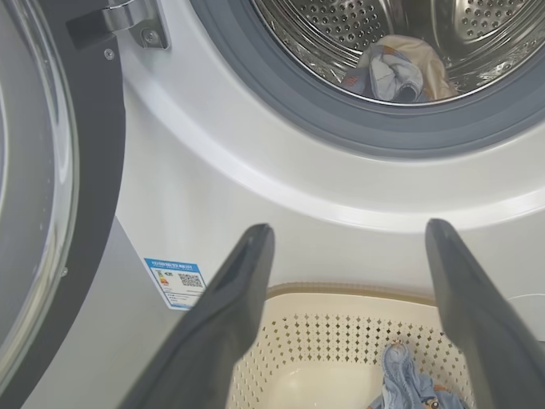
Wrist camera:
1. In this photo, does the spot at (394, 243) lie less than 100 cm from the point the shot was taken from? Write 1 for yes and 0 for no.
1
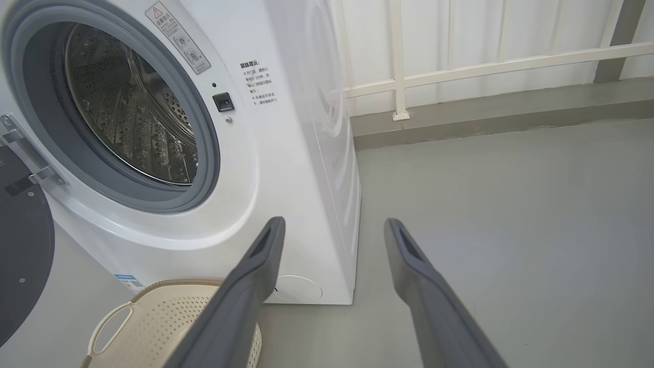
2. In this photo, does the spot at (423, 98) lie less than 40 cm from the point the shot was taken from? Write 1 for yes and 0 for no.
0
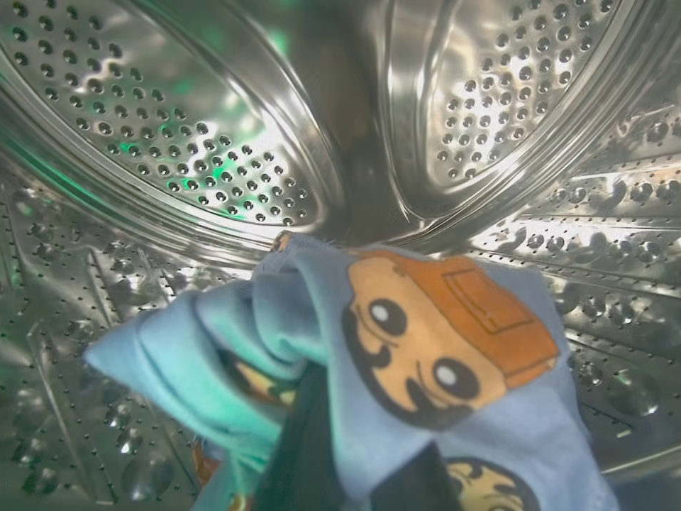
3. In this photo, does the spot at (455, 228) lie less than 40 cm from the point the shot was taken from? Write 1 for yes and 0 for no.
1
